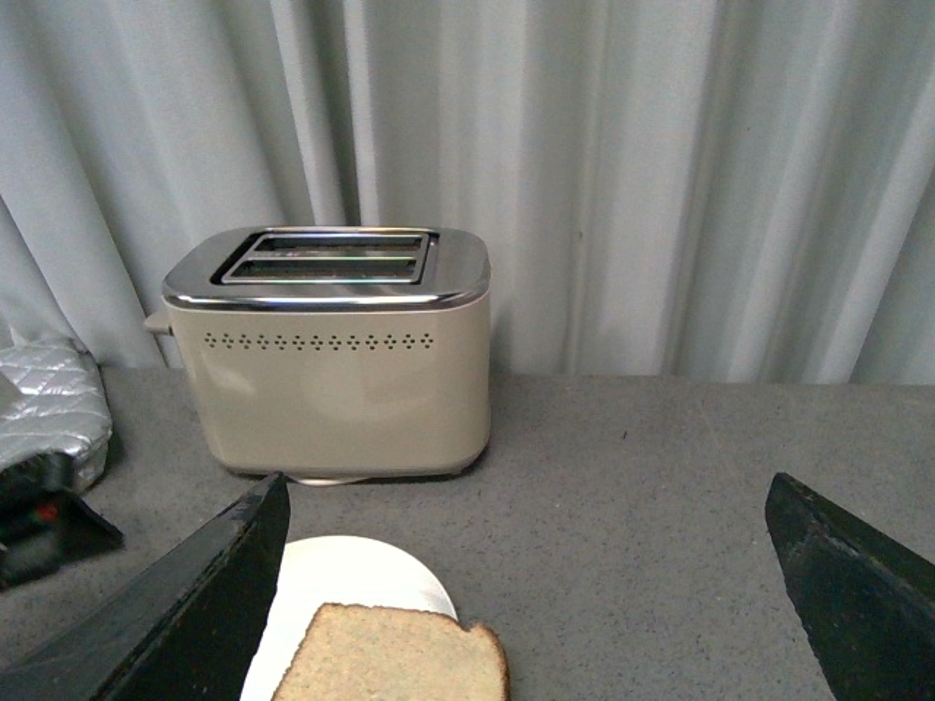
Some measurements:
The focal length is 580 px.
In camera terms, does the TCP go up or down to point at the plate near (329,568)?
Down
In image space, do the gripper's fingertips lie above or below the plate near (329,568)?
Above
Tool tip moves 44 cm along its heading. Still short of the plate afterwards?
Nope
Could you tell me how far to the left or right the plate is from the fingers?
11.1 cm to the left
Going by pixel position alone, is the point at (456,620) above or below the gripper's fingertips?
Below
